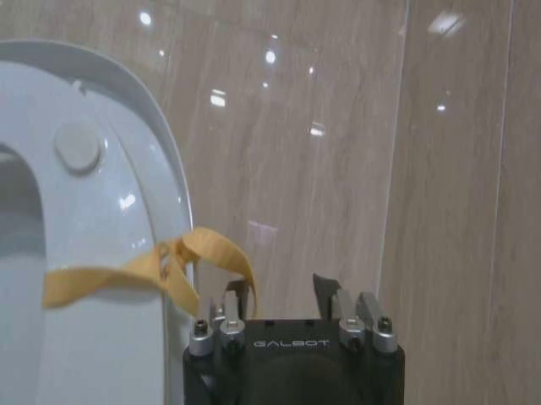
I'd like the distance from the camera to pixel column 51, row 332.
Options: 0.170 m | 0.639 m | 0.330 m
0.170 m
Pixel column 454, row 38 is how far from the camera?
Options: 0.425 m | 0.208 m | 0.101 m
0.425 m
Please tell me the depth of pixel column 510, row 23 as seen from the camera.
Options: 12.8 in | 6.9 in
12.8 in
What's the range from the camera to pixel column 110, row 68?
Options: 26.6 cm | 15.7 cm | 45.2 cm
26.6 cm
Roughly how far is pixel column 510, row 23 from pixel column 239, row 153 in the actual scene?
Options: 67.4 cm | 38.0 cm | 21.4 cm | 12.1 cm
38.0 cm
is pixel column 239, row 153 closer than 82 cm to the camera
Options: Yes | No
Yes
